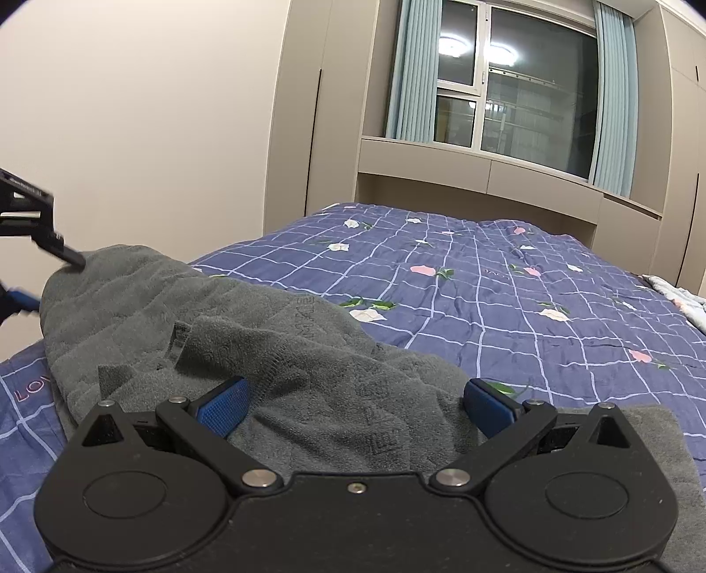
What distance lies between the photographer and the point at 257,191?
1714 mm

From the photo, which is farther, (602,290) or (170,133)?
(170,133)

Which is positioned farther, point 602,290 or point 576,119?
point 576,119

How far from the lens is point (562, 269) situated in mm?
668

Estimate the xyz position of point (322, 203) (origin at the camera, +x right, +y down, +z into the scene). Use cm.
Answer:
(-19.4, -55.1, 174.4)

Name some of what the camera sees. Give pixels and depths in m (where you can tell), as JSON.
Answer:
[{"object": "window", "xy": [516, 84]}, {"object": "light patterned cloth", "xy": [680, 300]}, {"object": "grey fleece pants", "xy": [247, 335], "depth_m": 0.142}, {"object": "beige wall", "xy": [133, 132], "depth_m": 0.820}, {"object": "blue checked bedspread", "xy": [508, 291], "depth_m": 0.484}]

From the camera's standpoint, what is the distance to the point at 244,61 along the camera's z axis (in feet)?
4.004

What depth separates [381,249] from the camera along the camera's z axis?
1.993 ft

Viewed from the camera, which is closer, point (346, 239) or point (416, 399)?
point (416, 399)

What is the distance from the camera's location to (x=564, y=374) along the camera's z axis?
0.273 meters

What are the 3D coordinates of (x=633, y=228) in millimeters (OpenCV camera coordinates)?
(1524, -421, 1317)

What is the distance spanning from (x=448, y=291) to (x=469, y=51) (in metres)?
2.317

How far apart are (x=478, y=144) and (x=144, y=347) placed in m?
2.346

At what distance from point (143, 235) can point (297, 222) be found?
687 mm

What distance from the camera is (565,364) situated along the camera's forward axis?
0.954 ft

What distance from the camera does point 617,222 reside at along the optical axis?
1.343m

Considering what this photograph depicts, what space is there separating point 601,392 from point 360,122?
1.667 meters

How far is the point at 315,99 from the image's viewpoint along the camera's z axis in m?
1.538
